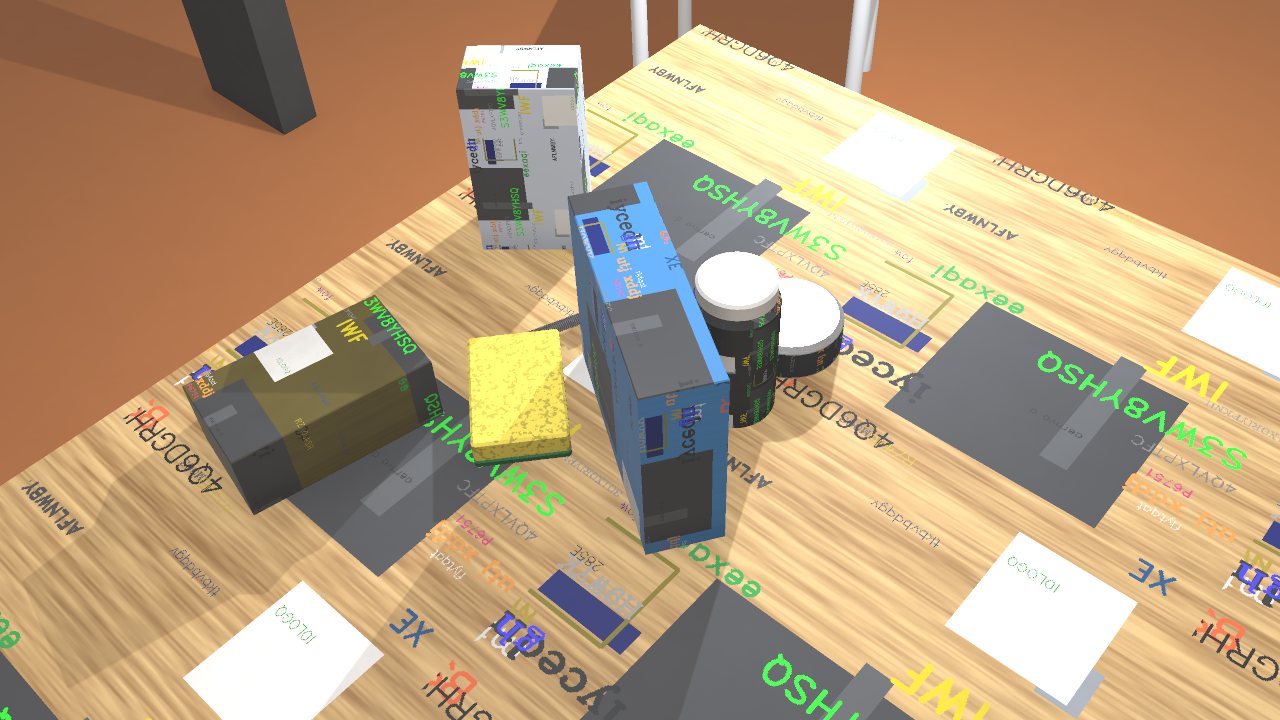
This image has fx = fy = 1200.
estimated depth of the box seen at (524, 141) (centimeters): 96.2
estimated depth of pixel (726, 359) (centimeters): 84.1
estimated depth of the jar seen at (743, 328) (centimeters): 81.9
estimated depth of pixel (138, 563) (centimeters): 83.6
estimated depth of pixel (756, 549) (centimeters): 82.7
